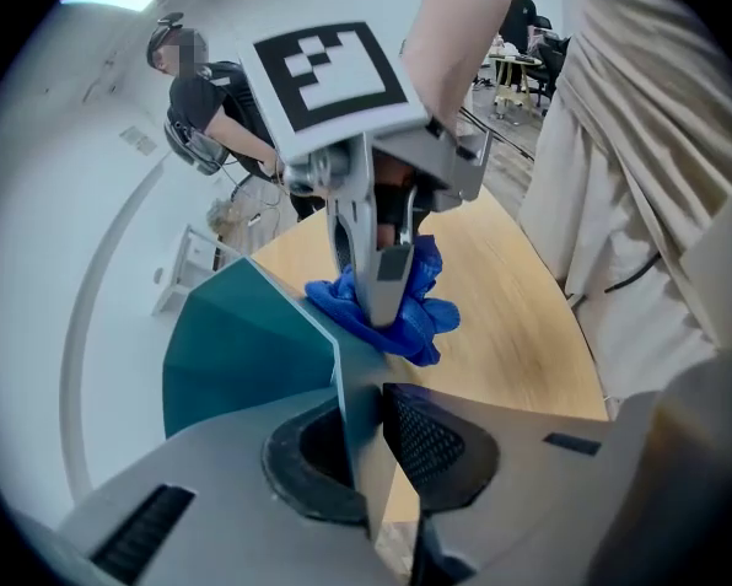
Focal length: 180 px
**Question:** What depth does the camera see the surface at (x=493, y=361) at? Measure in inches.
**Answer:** 10.8

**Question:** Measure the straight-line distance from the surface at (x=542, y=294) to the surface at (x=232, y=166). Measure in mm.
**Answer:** 4353

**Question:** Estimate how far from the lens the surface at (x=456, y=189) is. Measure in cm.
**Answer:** 11.4

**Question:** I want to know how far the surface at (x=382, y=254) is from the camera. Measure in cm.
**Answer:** 10.0

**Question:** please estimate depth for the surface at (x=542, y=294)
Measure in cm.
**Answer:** 27.2

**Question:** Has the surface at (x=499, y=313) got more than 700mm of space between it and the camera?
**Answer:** no

